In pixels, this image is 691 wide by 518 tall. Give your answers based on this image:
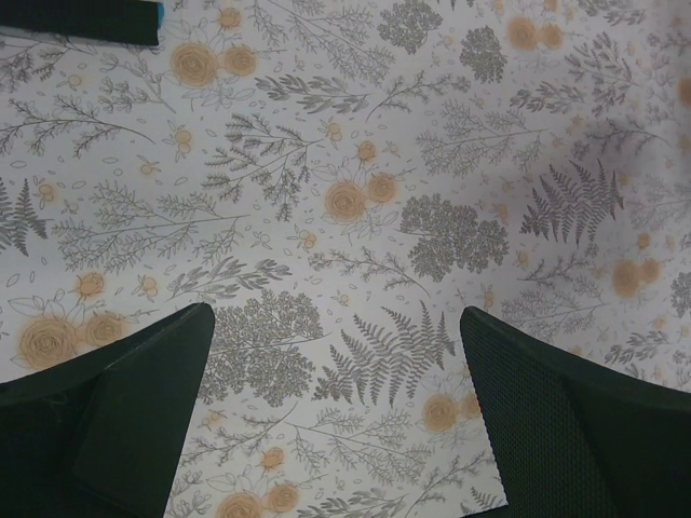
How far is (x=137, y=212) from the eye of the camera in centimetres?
35.8

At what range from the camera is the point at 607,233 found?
19.80 inches

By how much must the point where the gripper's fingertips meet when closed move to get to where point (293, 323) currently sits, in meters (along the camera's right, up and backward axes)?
(-0.039, -0.038, -0.245)

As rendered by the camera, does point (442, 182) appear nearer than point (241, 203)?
No

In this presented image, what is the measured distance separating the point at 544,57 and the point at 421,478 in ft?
1.58

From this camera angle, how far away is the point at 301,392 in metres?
0.40

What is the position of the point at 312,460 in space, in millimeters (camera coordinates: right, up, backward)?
(-23, -186, -398)

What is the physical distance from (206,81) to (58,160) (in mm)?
140

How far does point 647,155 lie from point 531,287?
0.788 feet

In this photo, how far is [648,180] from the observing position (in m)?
0.52

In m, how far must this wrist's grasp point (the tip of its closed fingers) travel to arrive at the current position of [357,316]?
0.27

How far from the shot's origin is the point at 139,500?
0.321ft

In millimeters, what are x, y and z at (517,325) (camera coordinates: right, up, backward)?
(199, -69, -465)

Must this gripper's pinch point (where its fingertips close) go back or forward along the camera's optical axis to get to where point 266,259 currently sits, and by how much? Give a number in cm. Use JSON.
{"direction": "forward", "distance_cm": 23.9}

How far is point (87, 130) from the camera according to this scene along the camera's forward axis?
0.35 meters

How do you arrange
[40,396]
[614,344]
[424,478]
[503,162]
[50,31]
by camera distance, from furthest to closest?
[614,344] → [503,162] → [424,478] → [50,31] → [40,396]

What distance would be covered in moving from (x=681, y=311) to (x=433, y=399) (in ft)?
1.21

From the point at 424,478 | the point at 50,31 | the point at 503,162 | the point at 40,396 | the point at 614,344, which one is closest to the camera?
the point at 40,396

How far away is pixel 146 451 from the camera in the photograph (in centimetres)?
10.1

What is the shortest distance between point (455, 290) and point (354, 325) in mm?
115

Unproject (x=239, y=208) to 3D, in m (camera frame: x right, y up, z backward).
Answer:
(-0.088, 0.049, -0.382)

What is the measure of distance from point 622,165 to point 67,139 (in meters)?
0.59

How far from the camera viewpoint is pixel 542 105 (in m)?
0.48

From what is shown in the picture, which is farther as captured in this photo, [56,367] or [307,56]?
[307,56]

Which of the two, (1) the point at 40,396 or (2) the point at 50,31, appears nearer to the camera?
(1) the point at 40,396

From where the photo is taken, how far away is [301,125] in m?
0.40

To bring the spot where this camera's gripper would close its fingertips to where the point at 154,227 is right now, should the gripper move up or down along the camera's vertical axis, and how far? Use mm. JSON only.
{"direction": "up", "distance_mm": 49}
